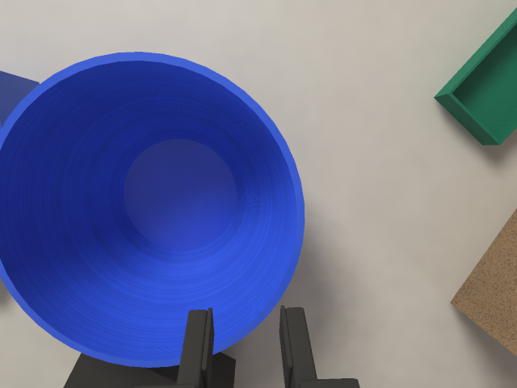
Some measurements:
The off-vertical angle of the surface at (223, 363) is 0 degrees.
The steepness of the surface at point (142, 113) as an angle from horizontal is 60 degrees.
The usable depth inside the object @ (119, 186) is 0.08 m.
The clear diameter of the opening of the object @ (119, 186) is 0.14 m.
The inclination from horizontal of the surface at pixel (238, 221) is 51 degrees.
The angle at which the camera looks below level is 82 degrees.
